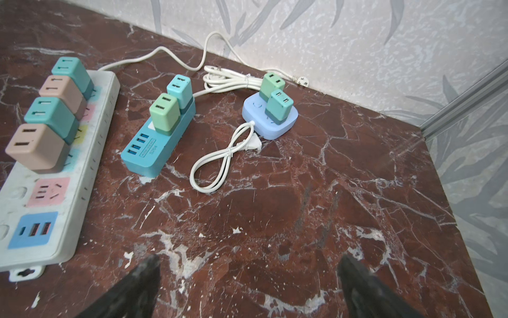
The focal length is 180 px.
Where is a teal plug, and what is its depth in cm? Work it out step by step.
Location: (279, 104)
Edges: (267, 101), (289, 112)
Size in the image = √((289 - 267)² + (112 - 101)²) = 25 px
Actual size ≈ 4.4 cm
Depth = focal length × actual size / size in the image = 180 × 4.4 / 25 = 31.7 cm
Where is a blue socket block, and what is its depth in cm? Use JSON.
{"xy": [147, 153], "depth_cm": 26.8}
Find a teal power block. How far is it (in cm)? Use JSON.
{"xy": [69, 66], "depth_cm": 26.9}
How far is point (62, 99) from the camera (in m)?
0.246
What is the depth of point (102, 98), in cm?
30.9
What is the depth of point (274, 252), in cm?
25.9
